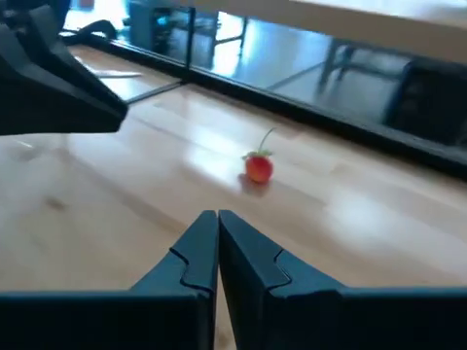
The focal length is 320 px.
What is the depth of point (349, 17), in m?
0.13
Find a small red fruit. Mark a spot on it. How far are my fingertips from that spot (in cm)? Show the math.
Where the fingertips would meet: at (222, 228), depth ≈ 10.9 cm
Small red fruit: at (259, 165), depth ≈ 27.2 cm
Ahead = object depth - fingertip depth = 27.2 - 10.9 = 16.3 cm
Right of the fingertips ≈ 4.8 cm
Down from the fingertips ≈ -2.6 cm
Total distance = sqrt(ahead^2 + right^2 + down^2) = sqrt(16.3^2 + 4.8^2 + (-2.6)^2) = 17.2 cm
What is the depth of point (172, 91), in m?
0.44
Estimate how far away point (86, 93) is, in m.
0.19
